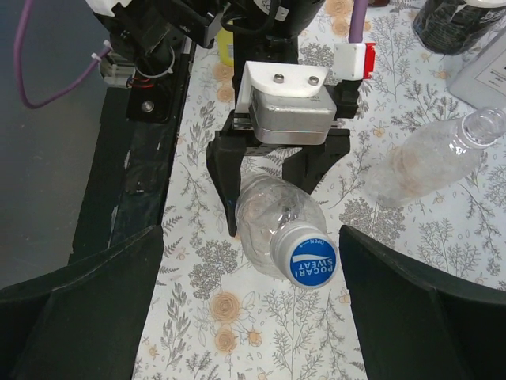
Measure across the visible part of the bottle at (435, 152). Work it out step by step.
True span: about 5.9 cm
Edge pixels: (424, 127), (450, 183)
Apparent span = sqrt((450 - 424)^2 + (183 - 127)^2) = 62 px
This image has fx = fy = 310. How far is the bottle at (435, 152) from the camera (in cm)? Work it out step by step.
Distance from the camera = focal length * true span / apparent span = 310 * 5.9 / 62 = 29.5 cm
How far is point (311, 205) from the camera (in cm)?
20.5
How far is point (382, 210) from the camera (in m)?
0.436
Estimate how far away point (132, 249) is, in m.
0.113
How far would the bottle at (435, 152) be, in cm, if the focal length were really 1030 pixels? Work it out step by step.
Distance from the camera = focal length * true span / apparent span = 1030 * 5.9 / 62 = 98.0 cm
